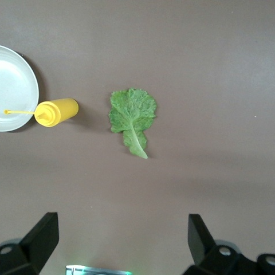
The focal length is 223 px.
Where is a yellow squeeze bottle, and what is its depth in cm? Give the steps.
Pixel: (58, 111)
Endpoints: (51, 100), (61, 121)
Size in pixels = √((61 - 51)² + (121 - 100)²) = 23 px
Real size ≈ 4.3 cm
Distance from the camera = focal length · real size / size in pixels = 223 · 4.3 / 23 = 41.7 cm
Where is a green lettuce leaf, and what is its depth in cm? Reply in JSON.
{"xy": [132, 114], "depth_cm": 53.0}
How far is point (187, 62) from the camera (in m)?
0.52
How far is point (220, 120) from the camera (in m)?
0.55
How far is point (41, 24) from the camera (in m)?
0.50
